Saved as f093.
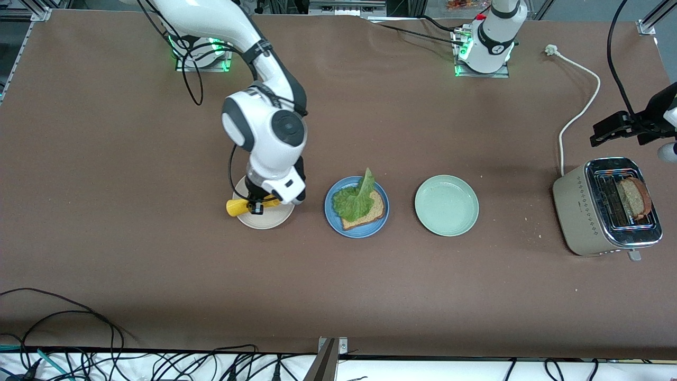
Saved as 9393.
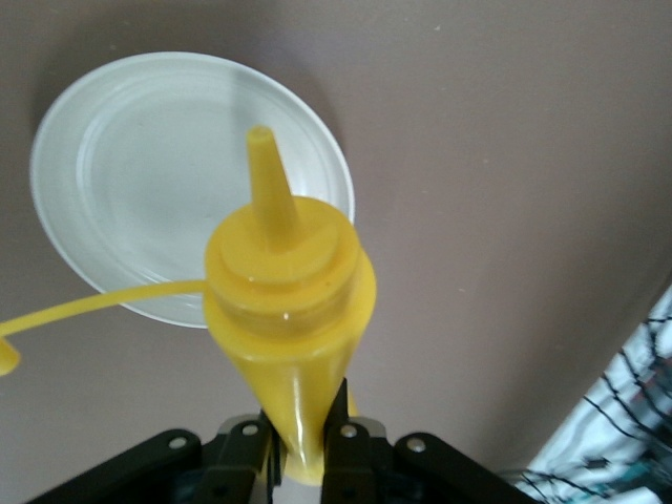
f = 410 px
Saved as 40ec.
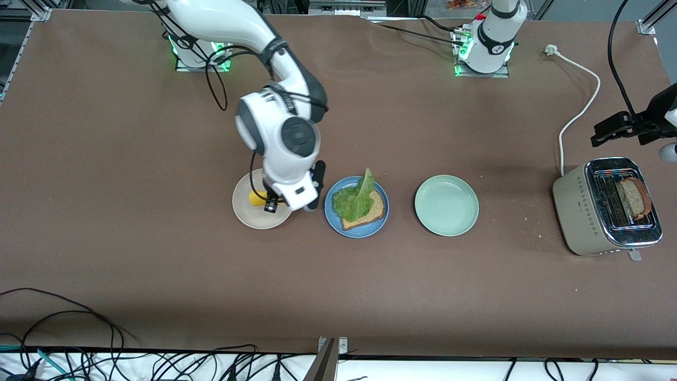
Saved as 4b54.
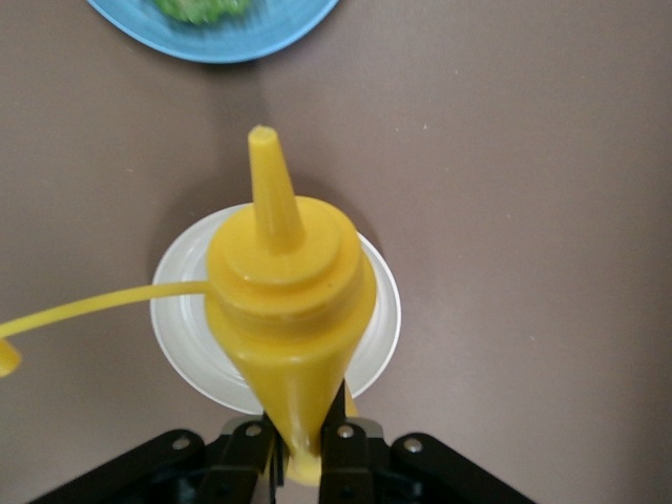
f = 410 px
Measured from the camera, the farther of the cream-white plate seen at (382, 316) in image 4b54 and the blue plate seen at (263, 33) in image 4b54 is the cream-white plate.
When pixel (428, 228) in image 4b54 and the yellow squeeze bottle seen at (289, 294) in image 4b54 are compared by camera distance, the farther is pixel (428, 228) in image 4b54.
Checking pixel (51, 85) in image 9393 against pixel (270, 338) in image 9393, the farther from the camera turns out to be pixel (51, 85) in image 9393.
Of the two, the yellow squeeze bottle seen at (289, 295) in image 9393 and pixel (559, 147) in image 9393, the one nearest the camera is the yellow squeeze bottle seen at (289, 295) in image 9393.
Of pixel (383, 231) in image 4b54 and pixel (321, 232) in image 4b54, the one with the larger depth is pixel (383, 231) in image 4b54.
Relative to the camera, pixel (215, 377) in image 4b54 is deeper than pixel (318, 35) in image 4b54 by 8.9 centimeters.
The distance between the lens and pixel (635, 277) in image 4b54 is 35.5 centimeters.
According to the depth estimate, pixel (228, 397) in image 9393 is 40.4 centimeters from the camera.
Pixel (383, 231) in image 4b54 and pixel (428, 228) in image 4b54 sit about 3.7 centimeters from each other.
